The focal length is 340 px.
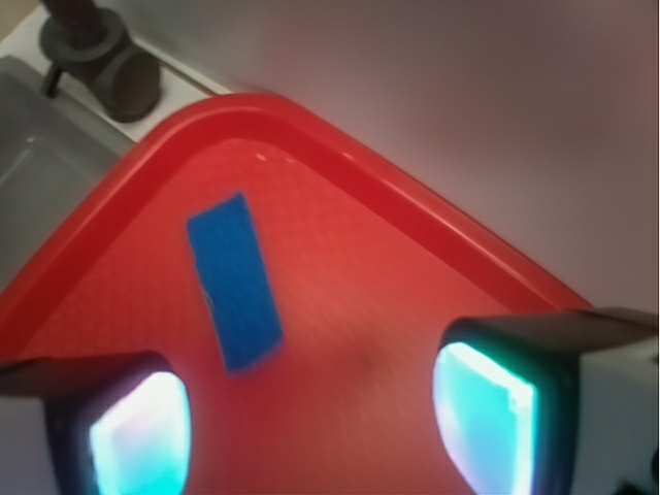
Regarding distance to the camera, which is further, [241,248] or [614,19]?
[241,248]

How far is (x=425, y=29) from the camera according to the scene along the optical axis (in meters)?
0.11

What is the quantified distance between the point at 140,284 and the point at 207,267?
0.04m

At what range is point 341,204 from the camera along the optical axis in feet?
0.55

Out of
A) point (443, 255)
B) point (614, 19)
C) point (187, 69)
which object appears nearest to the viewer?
point (614, 19)

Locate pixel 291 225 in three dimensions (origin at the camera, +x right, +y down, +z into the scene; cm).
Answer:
(-1.1, -1.3, 16.3)

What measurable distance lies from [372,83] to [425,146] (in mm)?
34

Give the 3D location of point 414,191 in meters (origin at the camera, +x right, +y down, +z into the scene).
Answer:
(0.046, -0.028, 0.154)

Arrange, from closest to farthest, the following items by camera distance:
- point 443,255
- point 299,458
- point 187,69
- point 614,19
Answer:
point 614,19 → point 299,458 → point 443,255 → point 187,69

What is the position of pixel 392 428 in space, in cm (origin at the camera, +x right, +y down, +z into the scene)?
(3.3, 7.4, 14.0)

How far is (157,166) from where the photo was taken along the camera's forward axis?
0.526ft

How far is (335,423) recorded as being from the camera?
0.458ft

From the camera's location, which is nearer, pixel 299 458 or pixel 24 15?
pixel 299 458

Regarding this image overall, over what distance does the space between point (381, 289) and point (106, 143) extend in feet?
0.54

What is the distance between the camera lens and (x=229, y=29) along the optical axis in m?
0.15

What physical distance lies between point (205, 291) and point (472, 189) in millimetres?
119

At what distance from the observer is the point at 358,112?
0.15m

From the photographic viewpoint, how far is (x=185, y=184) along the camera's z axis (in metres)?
0.17

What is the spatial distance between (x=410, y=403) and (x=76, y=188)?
22.2 cm

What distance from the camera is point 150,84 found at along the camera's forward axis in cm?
17.1

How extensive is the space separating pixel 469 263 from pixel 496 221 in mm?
22

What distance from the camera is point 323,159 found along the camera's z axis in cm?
16.5
